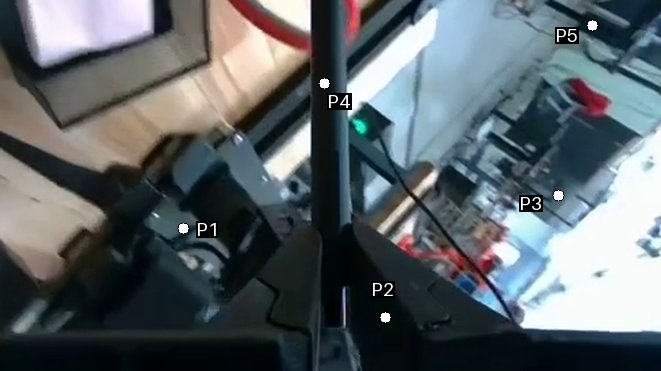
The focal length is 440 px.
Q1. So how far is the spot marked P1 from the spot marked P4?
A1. roughly 34.8 centimetres

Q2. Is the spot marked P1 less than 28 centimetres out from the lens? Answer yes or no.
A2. no

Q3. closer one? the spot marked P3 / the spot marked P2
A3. the spot marked P2

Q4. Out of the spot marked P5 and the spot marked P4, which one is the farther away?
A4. the spot marked P5

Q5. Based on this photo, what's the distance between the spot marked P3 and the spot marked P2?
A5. roughly 447.7 centimetres

